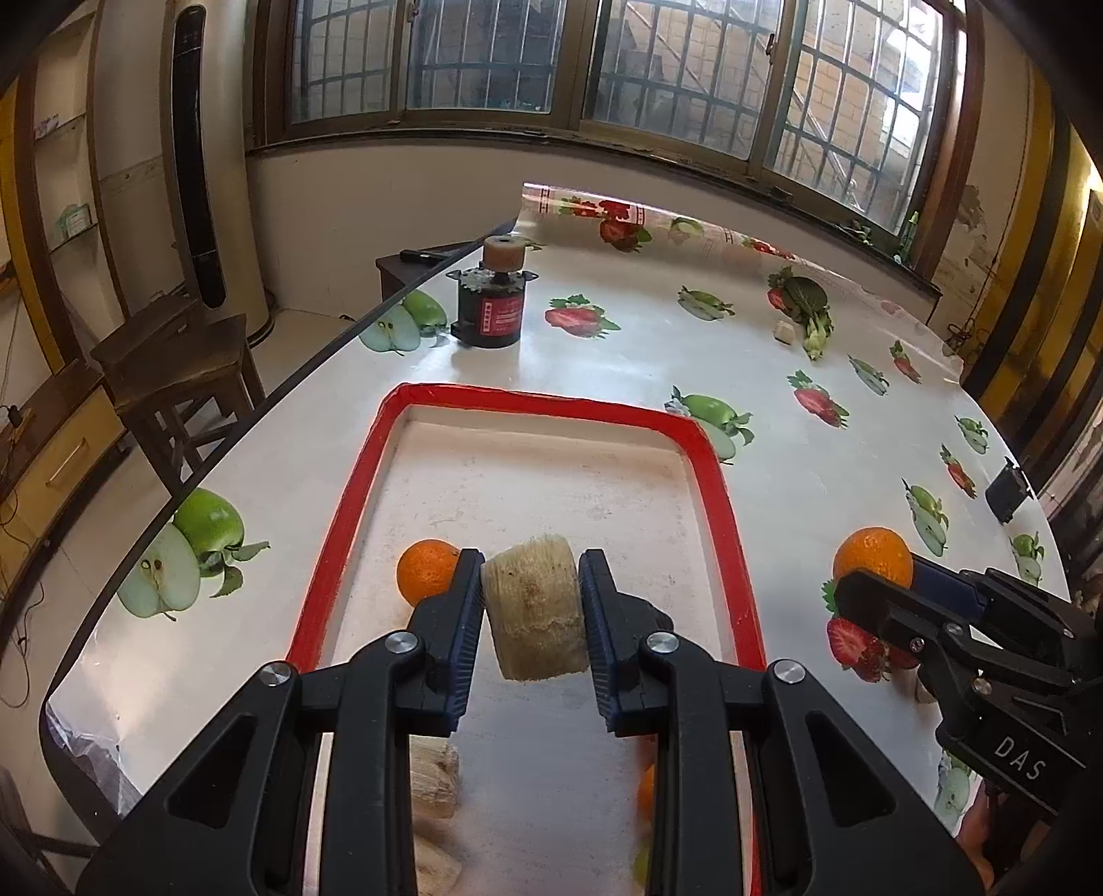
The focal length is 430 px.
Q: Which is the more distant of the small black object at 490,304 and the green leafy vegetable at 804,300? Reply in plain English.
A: The green leafy vegetable.
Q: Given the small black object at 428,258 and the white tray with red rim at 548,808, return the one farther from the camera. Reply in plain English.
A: The small black object lies farther out.
